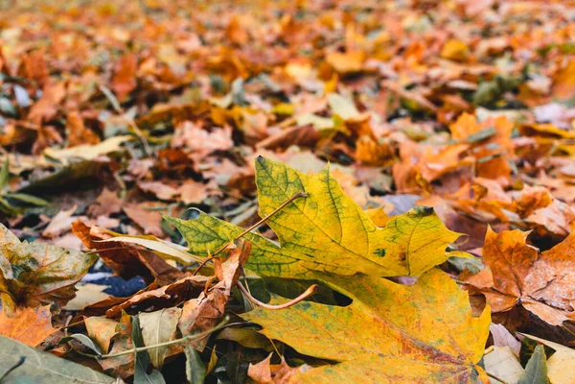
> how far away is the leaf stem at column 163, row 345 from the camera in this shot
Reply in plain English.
The leaf stem at column 163, row 345 lies at roughly 273 mm from the camera.
